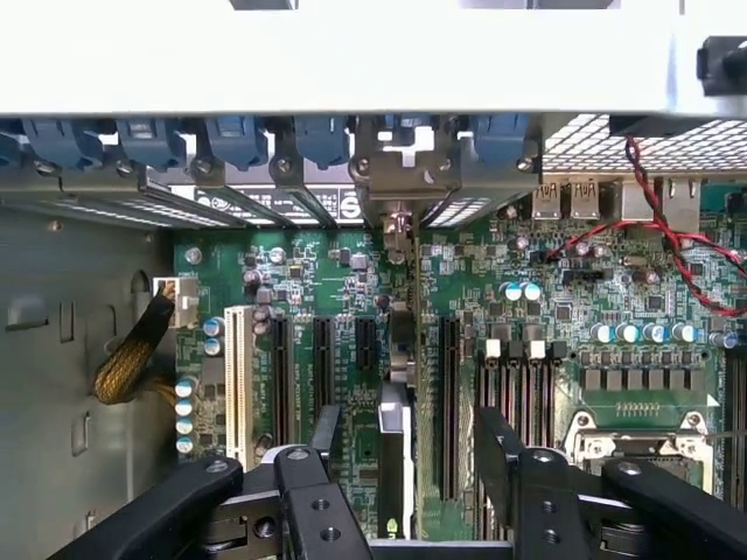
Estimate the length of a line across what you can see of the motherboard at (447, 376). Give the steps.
Actual size ~ 27.1 cm
Opposite edges: (178, 378), (723, 374)
Size in the image = sqrt((723 - 178)**2 + (378 - 374)**2) = 545 px
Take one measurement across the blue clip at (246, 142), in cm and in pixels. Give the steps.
Actual size ~ 1.3 cm
Opposite edges: (210, 146), (266, 140)
Size in the image = sqrt((266 - 210)**2 + (146 - 140)**2) = 56 px
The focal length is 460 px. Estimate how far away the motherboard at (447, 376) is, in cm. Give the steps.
Distance from the camera = focal length * actual size / size in the image = 460 * 27.1 / 545 = 22.9 cm
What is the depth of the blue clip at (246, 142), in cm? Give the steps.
Distance from the camera = focal length * actual size / size in the image = 460 * 1.3 / 56 = 10.7 cm
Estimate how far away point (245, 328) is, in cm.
21.6
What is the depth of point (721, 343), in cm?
22.3
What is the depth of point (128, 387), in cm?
16.5
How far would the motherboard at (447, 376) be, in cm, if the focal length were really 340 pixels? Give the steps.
Distance from the camera = focal length * actual size / size in the image = 340 * 27.1 / 545 = 16.9 cm
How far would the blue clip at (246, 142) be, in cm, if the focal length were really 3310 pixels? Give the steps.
Distance from the camera = focal length * actual size / size in the image = 3310 * 1.3 / 56 = 76.8 cm
